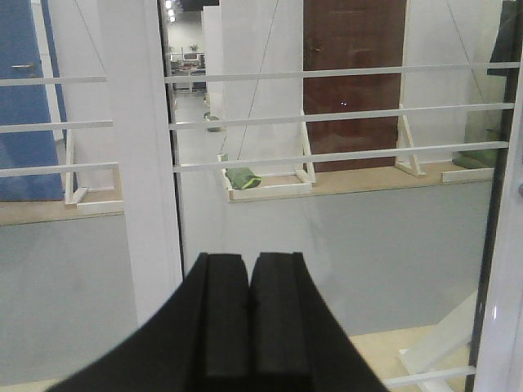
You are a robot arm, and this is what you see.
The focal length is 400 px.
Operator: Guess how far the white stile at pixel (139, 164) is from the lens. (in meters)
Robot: That's 0.613 meters.
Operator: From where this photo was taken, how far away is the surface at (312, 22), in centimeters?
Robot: The camera is 61.8 centimeters from the surface at (312, 22).
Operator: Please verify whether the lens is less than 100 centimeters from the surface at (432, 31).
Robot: Yes
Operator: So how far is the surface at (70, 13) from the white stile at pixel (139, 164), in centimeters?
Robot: Around 23.2 centimeters, point to point.
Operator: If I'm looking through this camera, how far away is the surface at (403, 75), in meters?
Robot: Maybe 0.664 meters.
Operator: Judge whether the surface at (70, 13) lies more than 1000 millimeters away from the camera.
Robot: No
